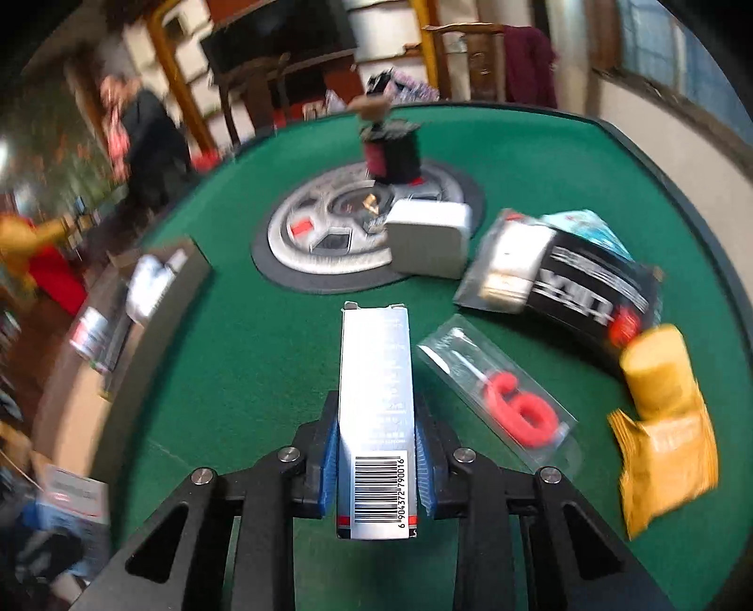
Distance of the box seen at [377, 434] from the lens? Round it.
0.09 m.
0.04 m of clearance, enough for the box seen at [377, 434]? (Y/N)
Y.
